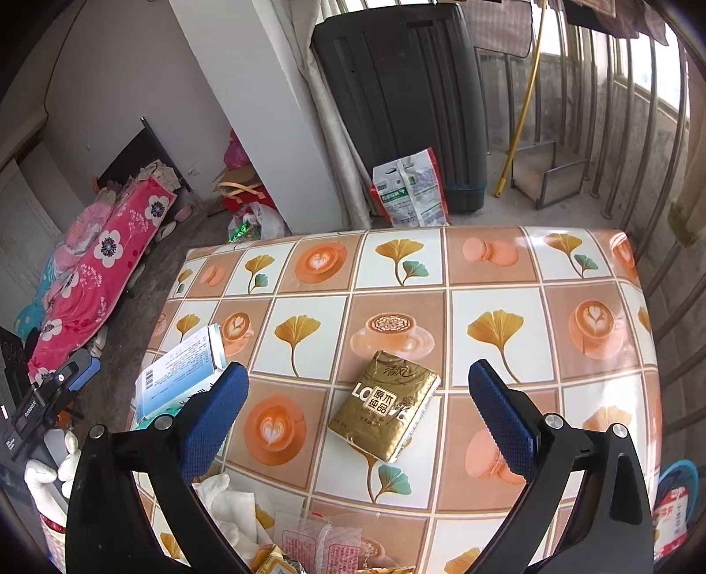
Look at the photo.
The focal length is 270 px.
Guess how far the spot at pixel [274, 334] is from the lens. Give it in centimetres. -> Somewhere near 27.5 cm.
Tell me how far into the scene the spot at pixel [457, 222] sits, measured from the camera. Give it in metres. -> Its depth is about 0.954 m.
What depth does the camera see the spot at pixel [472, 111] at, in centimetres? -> It's roughly 62.3 cm from the lens.
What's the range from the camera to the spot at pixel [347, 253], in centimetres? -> 31.4 cm from the camera.
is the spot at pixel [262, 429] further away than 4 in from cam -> yes
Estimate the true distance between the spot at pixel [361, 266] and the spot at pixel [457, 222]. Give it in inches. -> I get 31.0 in.
